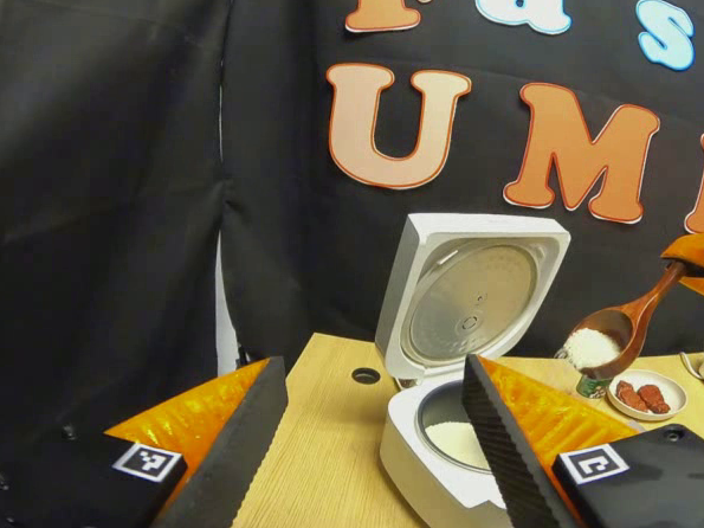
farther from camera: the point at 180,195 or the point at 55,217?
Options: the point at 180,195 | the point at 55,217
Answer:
the point at 180,195
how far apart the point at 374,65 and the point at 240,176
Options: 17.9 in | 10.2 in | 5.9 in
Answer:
17.9 in
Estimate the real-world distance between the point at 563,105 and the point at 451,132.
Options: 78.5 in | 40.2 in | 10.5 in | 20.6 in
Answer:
10.5 in
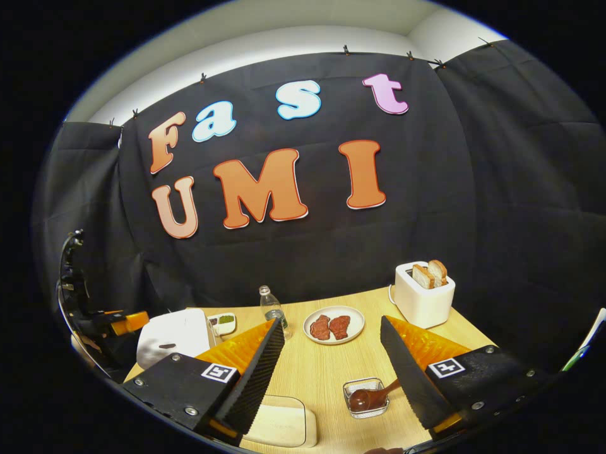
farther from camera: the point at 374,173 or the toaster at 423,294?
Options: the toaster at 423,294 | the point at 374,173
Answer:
the point at 374,173
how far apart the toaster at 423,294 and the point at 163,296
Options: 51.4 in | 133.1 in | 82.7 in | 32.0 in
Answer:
51.4 in
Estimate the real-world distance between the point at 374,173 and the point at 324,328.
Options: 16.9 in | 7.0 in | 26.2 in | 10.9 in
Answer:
26.2 in
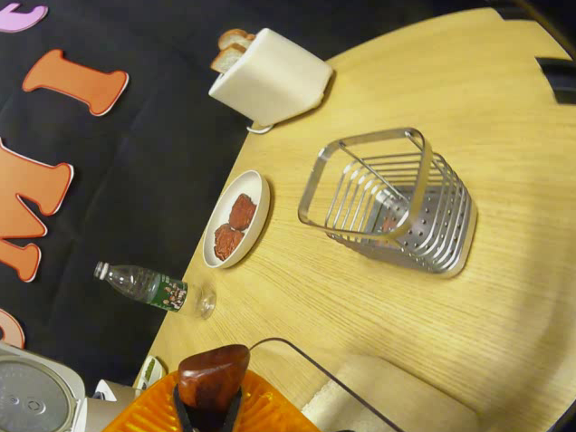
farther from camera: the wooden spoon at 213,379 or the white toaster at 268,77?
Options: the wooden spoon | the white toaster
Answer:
the white toaster
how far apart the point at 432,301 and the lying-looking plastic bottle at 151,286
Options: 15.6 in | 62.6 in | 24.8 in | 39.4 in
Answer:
15.6 in
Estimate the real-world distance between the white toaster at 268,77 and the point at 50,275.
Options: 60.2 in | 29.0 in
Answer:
29.0 in
